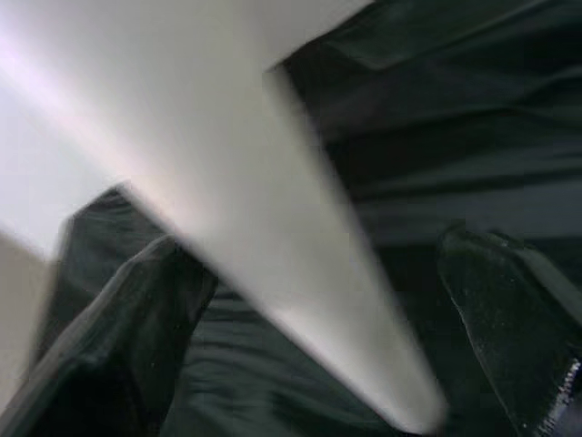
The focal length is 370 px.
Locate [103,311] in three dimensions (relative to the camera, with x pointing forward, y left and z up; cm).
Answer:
(6.1, 3.2, -1.5)

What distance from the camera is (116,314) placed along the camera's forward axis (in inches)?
2.37

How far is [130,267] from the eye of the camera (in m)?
0.069

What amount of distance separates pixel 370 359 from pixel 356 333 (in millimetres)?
15

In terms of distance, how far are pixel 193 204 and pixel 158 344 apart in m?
0.026

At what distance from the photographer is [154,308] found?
66mm

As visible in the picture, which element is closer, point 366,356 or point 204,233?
point 204,233

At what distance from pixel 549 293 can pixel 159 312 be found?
6.7 cm

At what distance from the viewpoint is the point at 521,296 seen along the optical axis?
67 mm

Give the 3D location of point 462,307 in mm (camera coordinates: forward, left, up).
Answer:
(89, -40, -21)

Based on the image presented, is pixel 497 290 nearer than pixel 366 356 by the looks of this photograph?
Yes

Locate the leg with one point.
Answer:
(309, 264)

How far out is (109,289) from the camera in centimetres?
6.5

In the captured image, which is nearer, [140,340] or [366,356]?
[140,340]

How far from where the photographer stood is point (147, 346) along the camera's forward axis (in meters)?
0.064

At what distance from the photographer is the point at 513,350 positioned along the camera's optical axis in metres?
0.070

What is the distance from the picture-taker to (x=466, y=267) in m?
0.086
